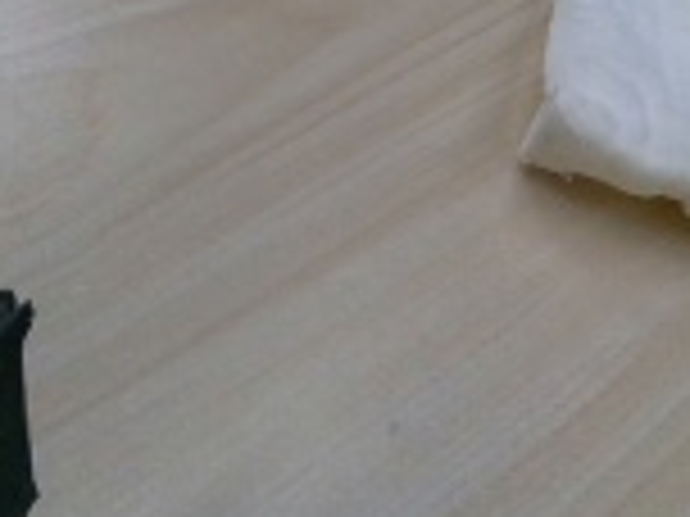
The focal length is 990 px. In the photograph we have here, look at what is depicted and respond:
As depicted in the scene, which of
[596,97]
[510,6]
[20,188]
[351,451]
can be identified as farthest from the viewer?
[510,6]

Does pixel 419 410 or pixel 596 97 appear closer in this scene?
pixel 419 410

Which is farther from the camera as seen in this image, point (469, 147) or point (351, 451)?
point (469, 147)

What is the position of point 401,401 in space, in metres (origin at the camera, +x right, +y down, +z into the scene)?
(0.009, 0.023, 0.159)

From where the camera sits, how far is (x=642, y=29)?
0.719ft

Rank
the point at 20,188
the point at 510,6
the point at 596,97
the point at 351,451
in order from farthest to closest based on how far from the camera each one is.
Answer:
the point at 510,6
the point at 596,97
the point at 20,188
the point at 351,451

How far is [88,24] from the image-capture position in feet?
0.663

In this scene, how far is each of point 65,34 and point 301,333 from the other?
0.085 meters

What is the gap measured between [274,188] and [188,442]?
0.054 meters

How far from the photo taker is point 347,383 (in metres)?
0.160

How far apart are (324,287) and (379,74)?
5.7 cm

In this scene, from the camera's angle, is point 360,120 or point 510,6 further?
point 510,6

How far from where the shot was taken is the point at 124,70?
0.642 feet

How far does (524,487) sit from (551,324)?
0.033 m

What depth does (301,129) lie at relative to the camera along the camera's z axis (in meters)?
0.193

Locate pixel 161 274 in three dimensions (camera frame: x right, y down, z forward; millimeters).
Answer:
(-31, 3, 167)

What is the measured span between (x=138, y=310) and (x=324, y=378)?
33 mm

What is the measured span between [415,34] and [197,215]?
0.072 m

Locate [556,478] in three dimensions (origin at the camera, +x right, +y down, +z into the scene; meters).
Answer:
(0.033, 0.034, 0.155)

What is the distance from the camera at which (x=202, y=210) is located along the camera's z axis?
176 mm

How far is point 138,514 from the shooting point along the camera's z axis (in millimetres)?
140

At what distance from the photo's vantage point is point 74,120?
185 mm

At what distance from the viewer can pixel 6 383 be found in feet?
0.292
